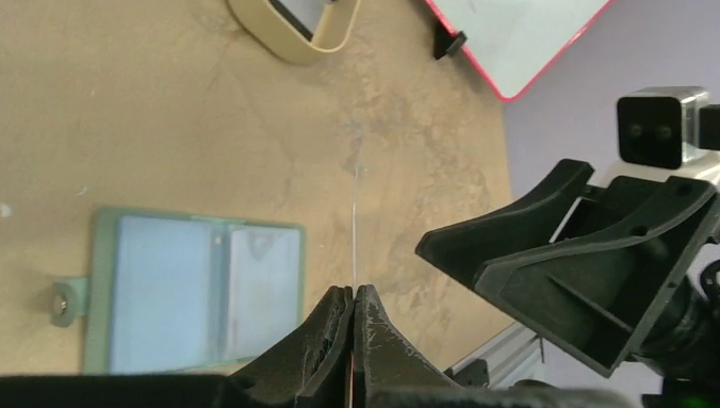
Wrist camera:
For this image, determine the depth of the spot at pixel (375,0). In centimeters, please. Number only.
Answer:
49
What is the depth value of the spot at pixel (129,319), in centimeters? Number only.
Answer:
27
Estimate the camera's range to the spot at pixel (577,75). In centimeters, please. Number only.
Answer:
66
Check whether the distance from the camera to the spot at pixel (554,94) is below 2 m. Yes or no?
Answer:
yes
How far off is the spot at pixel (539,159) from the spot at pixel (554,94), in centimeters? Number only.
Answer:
10
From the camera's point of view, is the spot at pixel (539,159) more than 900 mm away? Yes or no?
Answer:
no
